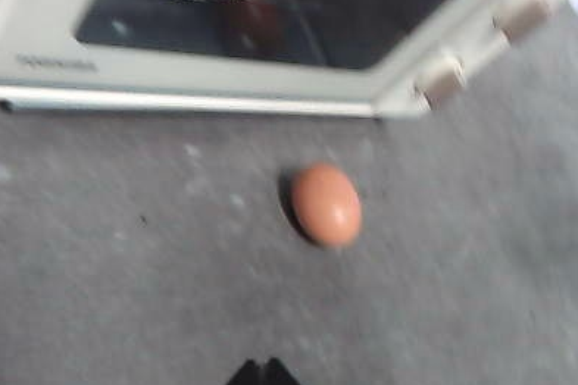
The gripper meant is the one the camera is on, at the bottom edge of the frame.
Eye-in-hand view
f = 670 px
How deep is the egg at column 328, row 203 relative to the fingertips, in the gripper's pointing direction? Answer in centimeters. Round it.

31

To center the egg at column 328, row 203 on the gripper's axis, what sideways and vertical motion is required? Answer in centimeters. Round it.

4 right, 8 down

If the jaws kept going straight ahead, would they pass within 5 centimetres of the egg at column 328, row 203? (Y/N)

N.

